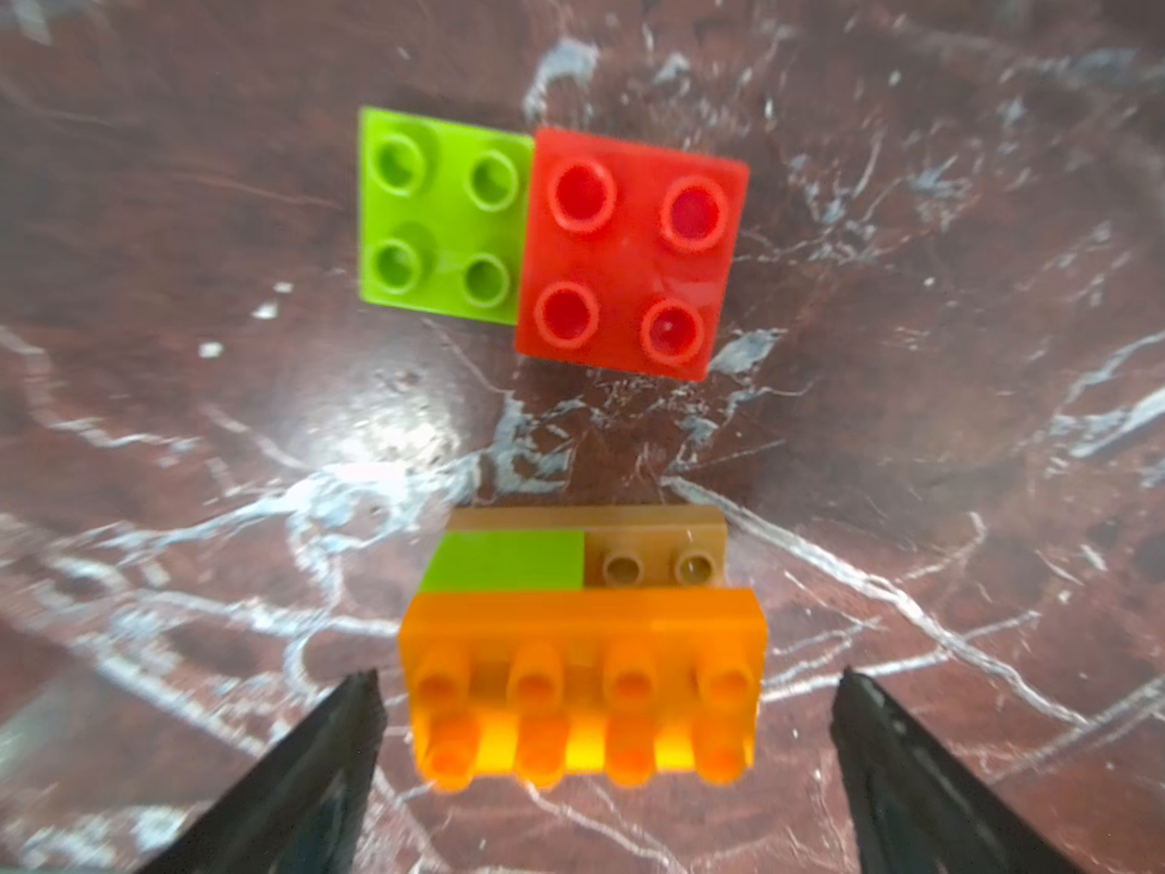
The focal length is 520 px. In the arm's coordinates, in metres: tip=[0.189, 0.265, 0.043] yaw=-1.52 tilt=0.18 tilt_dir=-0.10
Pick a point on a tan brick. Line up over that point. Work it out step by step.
Tan brick: at (658, 565)
Where the gripper would land: (607, 699)
Offset right in the image ≈ 0.012 m
Offset up in the image ≈ 0.011 m
Image right, in the arm's axes = (cos(yaw), sin(yaw)) = (cos(-1.52), sin(-1.52)) = (0.051, -0.999)
Image up, in the arm's axes = (-sin(yaw), cos(yaw)) = (0.999, 0.051)
Move = offset right × image right + offset up × image up = 0.012 × (0.051, -0.999) + 0.011 × (0.999, 0.051) = (0.012, -0.011) m
New position = tip + move = (0.189, 0.265) + (0.012, -0.011) = (0.201, 0.254) m
Distance to move = √(0.012² + (-0.011)²) = 0.016 m
Lined up already (within 0.02 m)? 0.016 < 0.02, so yes
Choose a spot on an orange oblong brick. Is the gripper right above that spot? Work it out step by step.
Orange oblong brick: at (582, 631)
Where the gripper would land: (607, 699)
Offset right in the image ≈ -0.004 m
Offset up in the image ≈ 0.015 m
Image right, in the arm's axes = (cos(yaw), sin(yaw)) = (cos(-1.52), sin(-1.52)) = (0.051, -0.999)
Image up, in the arm's axes = (-sin(yaw), cos(yaw)) = (0.999, 0.051)
Move = offset right × image right + offset up × image up = -0.004 × (0.051, -0.999) + 0.015 × (0.999, 0.051) = (0.015, 0.005) m
New position = tip + move = (0.189, 0.265) + (0.015, 0.005) = (0.204, 0.270) m
Distance to move = √(0.015² + 0.005²) = 0.016 m
Lined up (within 0.02 m)? 0.016 < 0.02, so yes
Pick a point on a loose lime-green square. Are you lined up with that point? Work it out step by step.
Loose lime-green square: at (436, 213)
Where the gripper would land: (607, 699)
Offset right in the image ≈ -0.031 m
Offset up in the image ≈ 0.080 m
Image right, in the arm's axes = (cos(yaw), sin(yaw)) = (cos(-1.52), sin(-1.52)) = (0.051, -0.999)
Image up, in the arm's axes = (-sin(yaw), cos(yaw)) = (0.999, 0.051)
Move = offset right × image right + offset up × image up = -0.031 × (0.051, -0.999) + 0.080 × (0.999, 0.051) = (0.078, 0.035) m
New position = tip + move = (0.189, 0.265) + (0.078, 0.035) = (0.267, 0.300) m
Distance to move = √(0.078² + 0.035²) = 0.085 m
Lined up (within 0.02 m)? 0.085 ≥ 0.02, so no
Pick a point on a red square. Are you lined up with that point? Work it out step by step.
Red square: at (635, 252)
Where the gripper would land: (607, 699)
Offset right in the image ≈ 0.004 m
Offset up in the image ≈ 0.074 m
Image right, in the arm's axes = (cos(yaw), sin(yaw)) = (cos(-1.52), sin(-1.52)) = (0.051, -0.999)
Image up, in the arm's axes = (-sin(yaw), cos(yaw)) = (0.999, 0.051)
Move = offset right × image right + offset up × image up = 0.004 × (0.051, -0.999) + 0.074 × (0.999, 0.051) = (0.074, 0.000) m
New position = tip + move = (0.189, 0.265) + (0.074, 0.000) = (0.263, 0.265) m
Distance to move = √(0.074² + 0.000²) = 0.074 m
Lined up (within 0.02 m)? 0.074 ≥ 0.02, so no
